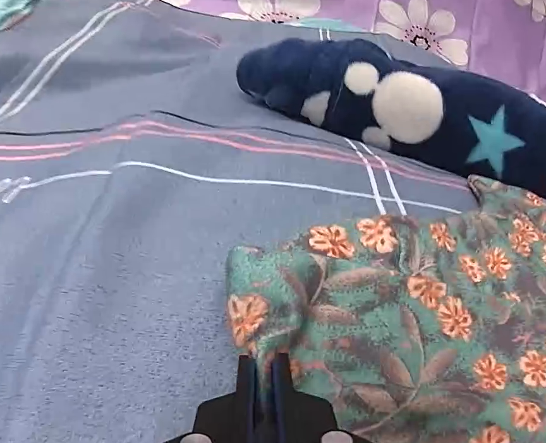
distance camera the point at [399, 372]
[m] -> 0.124 meters
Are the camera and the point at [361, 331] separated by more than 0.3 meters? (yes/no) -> no
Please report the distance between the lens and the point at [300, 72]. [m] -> 0.327 meters
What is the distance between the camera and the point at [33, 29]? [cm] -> 33.1 centimeters
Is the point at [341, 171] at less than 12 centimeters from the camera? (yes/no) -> no
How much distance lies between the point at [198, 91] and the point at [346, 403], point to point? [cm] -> 29.9 centimeters
